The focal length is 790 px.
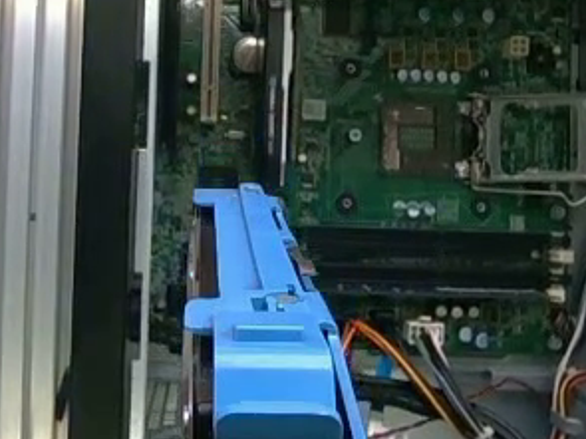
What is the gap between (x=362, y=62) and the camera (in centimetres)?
44.1

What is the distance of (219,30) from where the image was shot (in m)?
0.418

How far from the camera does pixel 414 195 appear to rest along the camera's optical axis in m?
0.445

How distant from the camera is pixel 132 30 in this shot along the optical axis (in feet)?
0.895

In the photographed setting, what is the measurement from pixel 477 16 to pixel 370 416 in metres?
0.224

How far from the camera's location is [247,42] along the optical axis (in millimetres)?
423

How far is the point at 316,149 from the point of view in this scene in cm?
43.9

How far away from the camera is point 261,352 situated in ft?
0.377

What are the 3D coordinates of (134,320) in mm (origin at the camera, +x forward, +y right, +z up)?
(278, -57, -36)

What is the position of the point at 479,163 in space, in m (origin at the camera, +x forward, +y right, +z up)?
(0.445, 0.101, 0.031)

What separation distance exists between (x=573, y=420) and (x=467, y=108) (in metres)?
0.171

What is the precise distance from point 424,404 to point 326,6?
0.708 feet

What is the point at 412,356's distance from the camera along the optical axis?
41.6cm

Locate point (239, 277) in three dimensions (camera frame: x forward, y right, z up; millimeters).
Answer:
(152, -10, -11)

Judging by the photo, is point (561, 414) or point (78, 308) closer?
point (78, 308)

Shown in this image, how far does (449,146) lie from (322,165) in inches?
2.79

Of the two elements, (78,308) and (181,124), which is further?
(181,124)

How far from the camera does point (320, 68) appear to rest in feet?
1.438

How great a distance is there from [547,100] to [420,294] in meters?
0.129

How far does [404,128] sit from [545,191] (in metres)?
0.084
